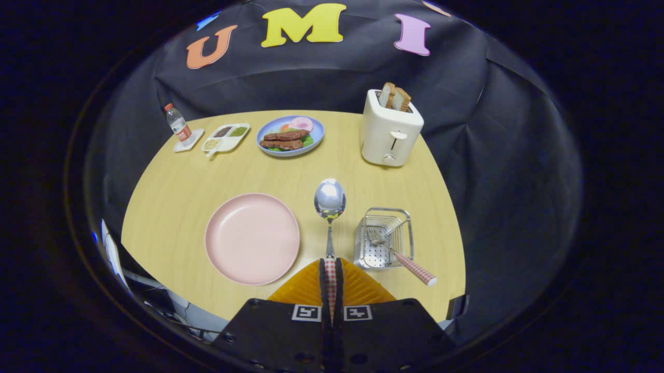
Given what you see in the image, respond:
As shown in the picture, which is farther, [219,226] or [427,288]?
[219,226]

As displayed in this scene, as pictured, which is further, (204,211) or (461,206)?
(461,206)

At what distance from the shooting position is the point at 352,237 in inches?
12.07

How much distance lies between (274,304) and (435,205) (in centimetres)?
41.5

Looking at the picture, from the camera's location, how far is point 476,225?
65.8 cm

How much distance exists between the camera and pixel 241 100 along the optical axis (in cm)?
56.9

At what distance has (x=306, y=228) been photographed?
0.312m

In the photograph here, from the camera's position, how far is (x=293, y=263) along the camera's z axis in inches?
10.37

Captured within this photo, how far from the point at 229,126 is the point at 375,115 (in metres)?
0.510

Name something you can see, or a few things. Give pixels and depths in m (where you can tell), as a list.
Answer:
- matching checked-handle fork (402,259): 0.186 m
- red-checked handle (331,279)
- empty round pink plate (252,239): 0.280 m
- whole desk (171,207)
- chrome wire cutlery holder (385,238)

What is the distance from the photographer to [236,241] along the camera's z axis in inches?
10.62

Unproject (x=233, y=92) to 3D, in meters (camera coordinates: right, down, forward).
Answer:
(-0.475, -0.519, 0.521)

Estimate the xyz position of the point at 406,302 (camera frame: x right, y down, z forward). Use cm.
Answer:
(3.7, 6.7, 6.2)

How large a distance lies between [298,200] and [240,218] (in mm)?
135

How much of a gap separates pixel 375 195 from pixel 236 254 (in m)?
0.329

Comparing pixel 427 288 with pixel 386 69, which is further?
pixel 386 69

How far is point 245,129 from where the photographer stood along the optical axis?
0.469 meters

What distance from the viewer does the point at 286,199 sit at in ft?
1.151
